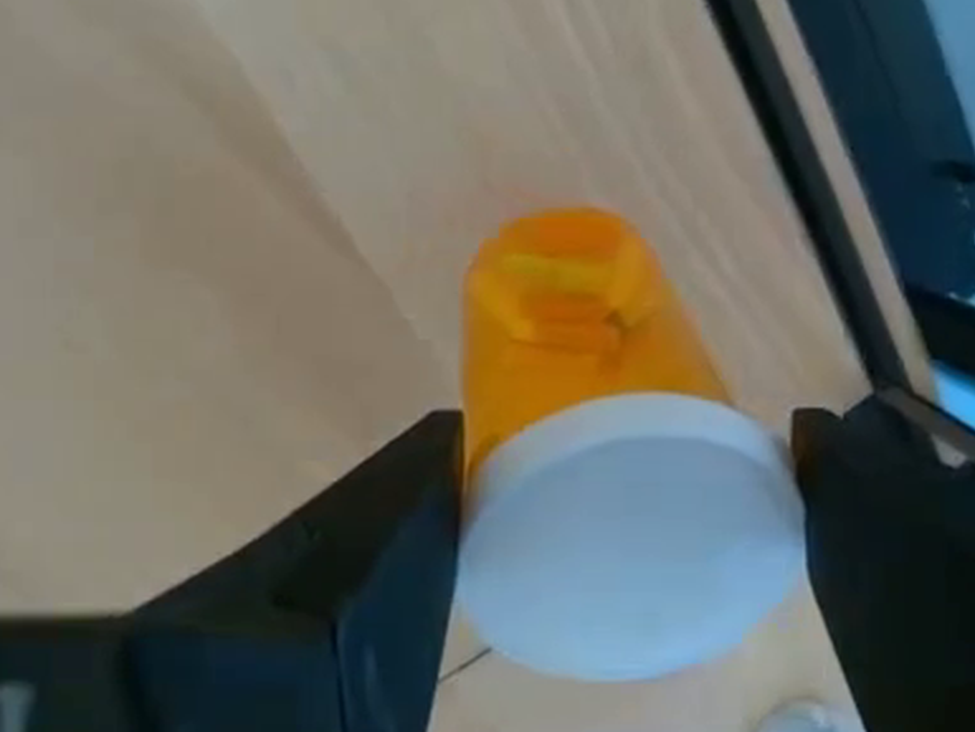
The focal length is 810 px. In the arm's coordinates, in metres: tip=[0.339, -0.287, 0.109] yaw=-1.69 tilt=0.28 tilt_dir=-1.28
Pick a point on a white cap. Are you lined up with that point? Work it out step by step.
White cap: pixel (631, 545)
Going straight down, the gripper lands at: (611, 463)
Gap right in the image ≈ -0.003 m
Gap up in the image ≈ -0.004 m
Image right, in the arm's axes = (cos(yaw), sin(yaw)) = (cos(-1.69), sin(-1.69)) = (-0.119, -0.993)
Image up, in the arm's axes = (-sin(yaw), cos(yaw)) = (0.993, -0.119)
Move = gap right × image right + gap up × image up = -0.003 × (-0.119, -0.993) + (-0.004) × (0.993, -0.119) = (-0.004, 0.003) m
Target = tip + move = (0.339, -0.287) + (-0.004, 0.003) = (0.335, -0.284) m
Distance to move = √((-0.004)² + 0.003²) = 0.005 m
Lined up (within 0.02 m)? 0.005 < 0.02, so yes
